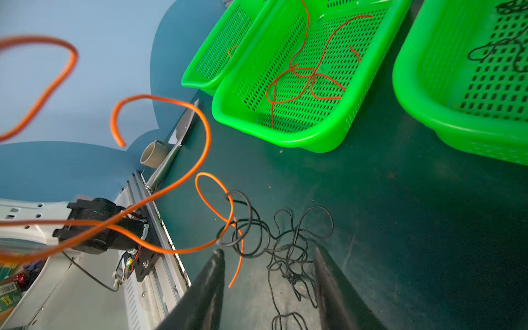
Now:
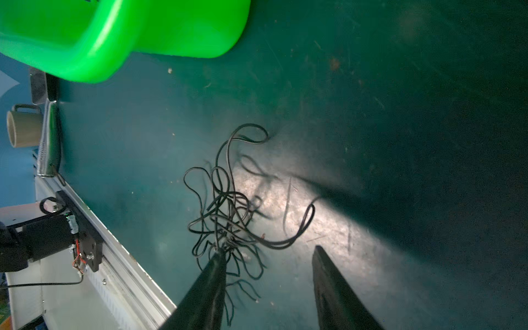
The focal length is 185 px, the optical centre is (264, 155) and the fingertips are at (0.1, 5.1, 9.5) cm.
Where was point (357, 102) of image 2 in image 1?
[402, 198]
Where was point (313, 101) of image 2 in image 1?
[374, 190]
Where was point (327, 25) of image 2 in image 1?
[388, 156]
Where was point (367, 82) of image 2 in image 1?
[412, 189]
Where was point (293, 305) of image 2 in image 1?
out of view
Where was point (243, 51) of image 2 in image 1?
[335, 154]
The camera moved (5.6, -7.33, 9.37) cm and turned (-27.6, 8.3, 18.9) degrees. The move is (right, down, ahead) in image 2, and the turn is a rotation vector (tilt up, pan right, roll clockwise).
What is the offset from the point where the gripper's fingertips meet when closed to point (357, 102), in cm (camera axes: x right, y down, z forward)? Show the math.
Match in image 1: (402, 198)
Lens distortion: small, but non-square pixels can throw off triangulation
Estimated depth ≈ 11.5 cm
Right of the camera ≈ 5.8 cm
Down from the camera ≈ -3.0 cm
From the fingertips = (right, down, depth) - fingertips = (5.8, -3.0, 11.5) - (0.1, 5.1, 9.5) = (5.7, -8.1, 2.0) cm
Between the fingers? no
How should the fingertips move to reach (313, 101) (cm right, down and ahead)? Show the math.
Match in image 1: (374, 190)
Lens distortion: small, but non-square pixels can throw off triangulation
Estimated depth ≈ 12.8 cm
Right of the camera ≈ 3.4 cm
Down from the camera ≈ -3.5 cm
From the fingertips = (right, down, depth) - fingertips = (3.4, -3.5, 12.8) - (0.1, 5.1, 9.5) = (3.3, -8.6, 3.3) cm
Between the fingers? no
